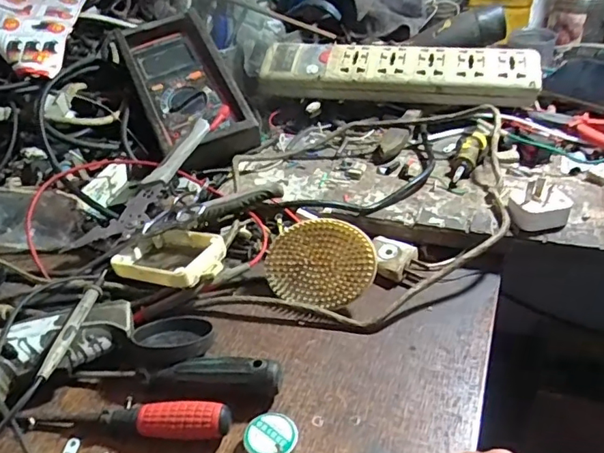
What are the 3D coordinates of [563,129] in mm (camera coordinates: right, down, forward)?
(294, -108, 599)

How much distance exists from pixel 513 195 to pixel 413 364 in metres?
0.195

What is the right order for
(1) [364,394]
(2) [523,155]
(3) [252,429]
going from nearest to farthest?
(3) [252,429] → (1) [364,394] → (2) [523,155]

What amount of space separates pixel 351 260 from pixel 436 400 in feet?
0.427

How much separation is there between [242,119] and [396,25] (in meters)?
0.432

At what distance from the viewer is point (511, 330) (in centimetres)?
127.7

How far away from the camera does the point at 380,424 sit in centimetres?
35.1

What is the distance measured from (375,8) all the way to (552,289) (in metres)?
0.768

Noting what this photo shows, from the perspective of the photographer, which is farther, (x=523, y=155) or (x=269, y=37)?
(x=269, y=37)

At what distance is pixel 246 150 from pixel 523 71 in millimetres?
335

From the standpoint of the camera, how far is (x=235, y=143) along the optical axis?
0.600 meters

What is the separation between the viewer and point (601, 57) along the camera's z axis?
771mm

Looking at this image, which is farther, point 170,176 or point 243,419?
point 170,176

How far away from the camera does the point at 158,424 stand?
33.3cm

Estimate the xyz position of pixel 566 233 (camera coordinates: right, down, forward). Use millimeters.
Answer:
(229, 6, 463)

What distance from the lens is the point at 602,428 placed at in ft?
3.588

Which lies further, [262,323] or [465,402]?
[262,323]

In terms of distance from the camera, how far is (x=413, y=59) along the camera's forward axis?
2.218 feet

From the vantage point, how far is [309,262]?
45.3cm

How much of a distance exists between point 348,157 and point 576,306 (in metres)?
0.918

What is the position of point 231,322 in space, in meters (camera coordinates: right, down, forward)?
(-0.058, 0.078, 0.435)

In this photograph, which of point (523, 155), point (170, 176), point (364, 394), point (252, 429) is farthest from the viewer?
point (523, 155)

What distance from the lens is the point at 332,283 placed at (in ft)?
1.449
